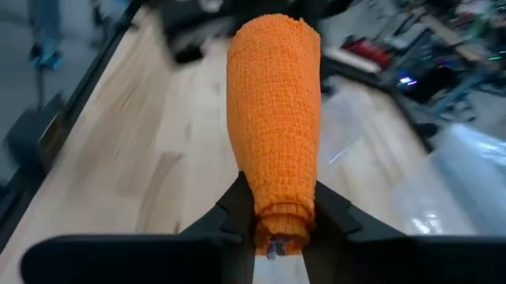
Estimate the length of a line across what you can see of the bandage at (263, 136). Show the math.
Real size ~ 3.5 cm
Edge pixels: (229, 136), (319, 136)
Apparent size = 319 - 229 = 90 px
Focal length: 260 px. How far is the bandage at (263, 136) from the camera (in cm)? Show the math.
Depth = focal length * real size / apparent size = 260 * 3.5 / 90 = 10.1 cm
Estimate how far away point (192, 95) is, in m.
0.434
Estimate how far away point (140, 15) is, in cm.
53.3
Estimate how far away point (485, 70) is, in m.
2.909
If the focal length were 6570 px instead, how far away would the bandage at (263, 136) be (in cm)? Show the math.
Depth = focal length * real size / apparent size = 6570 * 3.5 / 90 = 255.5 cm
